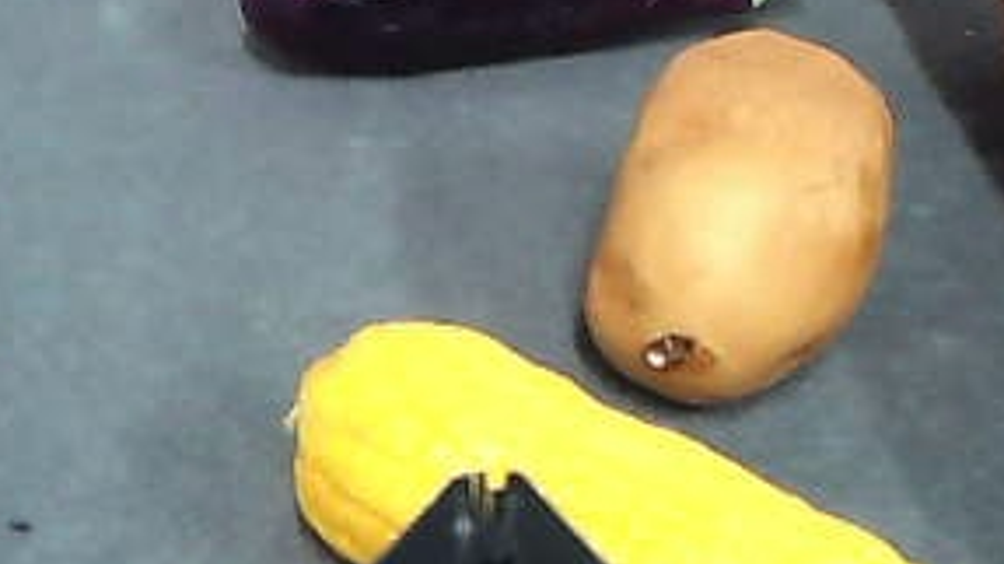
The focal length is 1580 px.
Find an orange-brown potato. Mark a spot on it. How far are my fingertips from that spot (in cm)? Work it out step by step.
Where the fingertips would meet: at (487, 527), depth ~ 13.3 cm
Orange-brown potato: at (736, 253), depth ~ 29.3 cm
Ahead = object depth - fingertip depth = 29.3 - 13.3 = 16.0 cm
Right of the fingertips ~ 4.6 cm
Down from the fingertips ~ -1.8 cm
Total distance = sqrt(ahead**2 + right**2 + down**2) = sqrt(16.0**2 + 4.6**2 + (-1.8)**2) = 16.7 cm
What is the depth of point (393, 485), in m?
0.25
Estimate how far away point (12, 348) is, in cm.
31.2
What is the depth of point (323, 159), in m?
0.38
